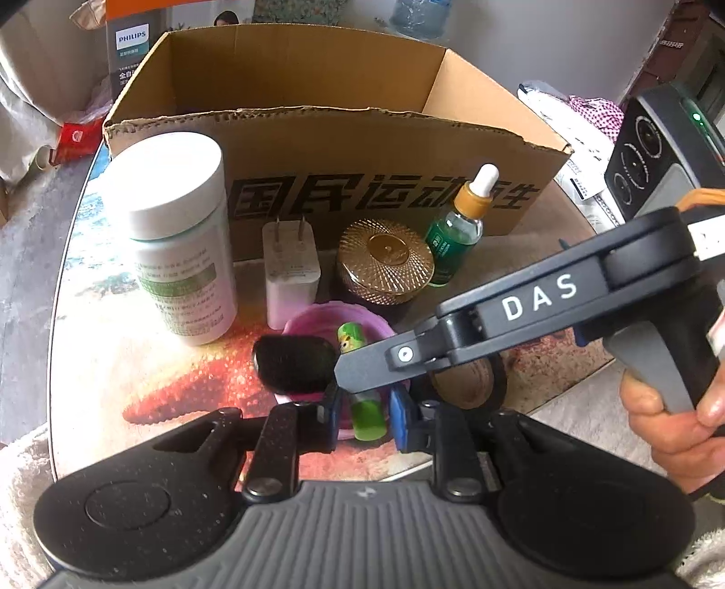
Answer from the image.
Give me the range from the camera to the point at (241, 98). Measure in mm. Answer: 296 millimetres
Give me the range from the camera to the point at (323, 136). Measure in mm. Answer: 154 millimetres
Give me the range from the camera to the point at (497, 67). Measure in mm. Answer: 1596 millimetres
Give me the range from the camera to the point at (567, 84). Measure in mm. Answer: 1747 millimetres
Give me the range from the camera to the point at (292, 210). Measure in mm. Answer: 195 millimetres
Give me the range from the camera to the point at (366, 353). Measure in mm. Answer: 126 millimetres
